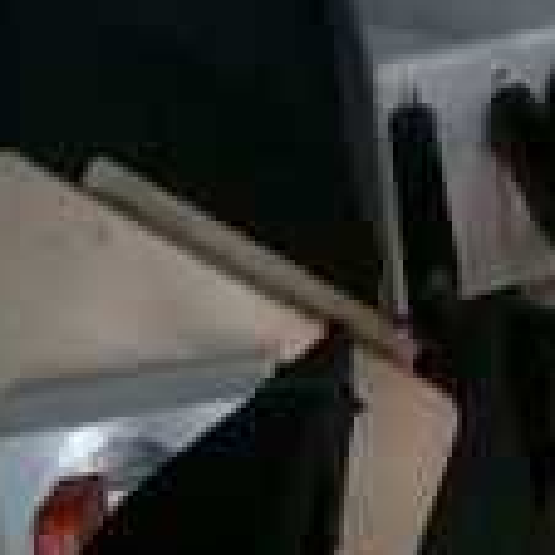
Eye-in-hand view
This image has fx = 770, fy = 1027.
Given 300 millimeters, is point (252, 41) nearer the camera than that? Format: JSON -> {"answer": false}
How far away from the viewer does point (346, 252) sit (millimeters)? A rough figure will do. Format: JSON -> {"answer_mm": 368}
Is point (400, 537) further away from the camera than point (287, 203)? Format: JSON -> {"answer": false}
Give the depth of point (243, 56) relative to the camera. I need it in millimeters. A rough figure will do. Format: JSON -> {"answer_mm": 368}
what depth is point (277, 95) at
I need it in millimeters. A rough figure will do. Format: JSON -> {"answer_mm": 367}
